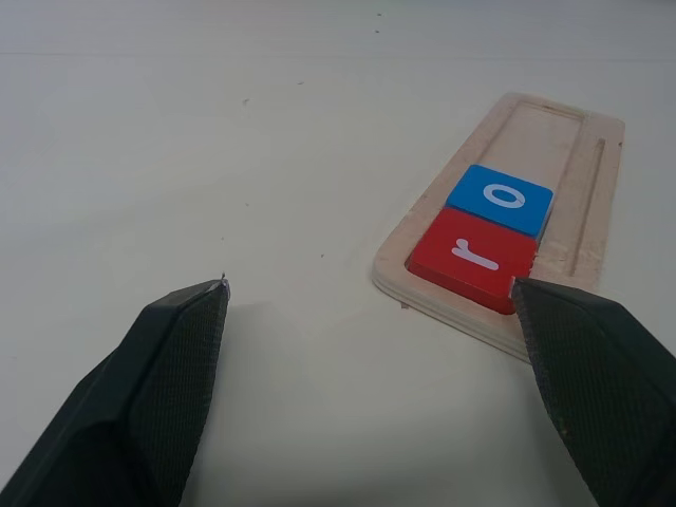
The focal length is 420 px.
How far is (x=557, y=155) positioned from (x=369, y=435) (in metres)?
0.151

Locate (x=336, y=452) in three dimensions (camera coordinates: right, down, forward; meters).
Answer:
(0.000, 0.041, 0.086)

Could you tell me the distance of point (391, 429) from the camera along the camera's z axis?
90 mm

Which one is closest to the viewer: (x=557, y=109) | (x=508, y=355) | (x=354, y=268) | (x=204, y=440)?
(x=204, y=440)

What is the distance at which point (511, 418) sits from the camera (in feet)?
0.304

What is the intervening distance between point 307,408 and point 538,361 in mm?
52

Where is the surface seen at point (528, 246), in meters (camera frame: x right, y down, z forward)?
(0.057, -0.003, 0.124)

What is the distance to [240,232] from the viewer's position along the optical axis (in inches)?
5.29

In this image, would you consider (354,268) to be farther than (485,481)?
Yes

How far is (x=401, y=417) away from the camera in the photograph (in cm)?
9.2

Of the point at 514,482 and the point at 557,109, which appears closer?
the point at 514,482

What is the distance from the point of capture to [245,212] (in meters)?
0.142

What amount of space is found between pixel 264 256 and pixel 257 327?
2.7 centimetres

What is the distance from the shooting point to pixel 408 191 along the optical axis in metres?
0.159

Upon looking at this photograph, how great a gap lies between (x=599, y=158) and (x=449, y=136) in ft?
0.211

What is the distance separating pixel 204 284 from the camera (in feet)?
0.309

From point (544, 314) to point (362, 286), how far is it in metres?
0.050

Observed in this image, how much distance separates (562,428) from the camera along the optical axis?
0.267 feet

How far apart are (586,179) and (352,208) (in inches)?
3.81

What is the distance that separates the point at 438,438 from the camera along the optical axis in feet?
0.291

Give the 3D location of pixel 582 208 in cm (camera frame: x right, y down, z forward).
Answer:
(8.8, -1.7, 14.9)

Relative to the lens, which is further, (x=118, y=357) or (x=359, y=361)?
(x=359, y=361)

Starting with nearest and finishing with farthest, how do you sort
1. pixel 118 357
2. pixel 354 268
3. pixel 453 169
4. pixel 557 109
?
pixel 118 357 → pixel 354 268 → pixel 453 169 → pixel 557 109
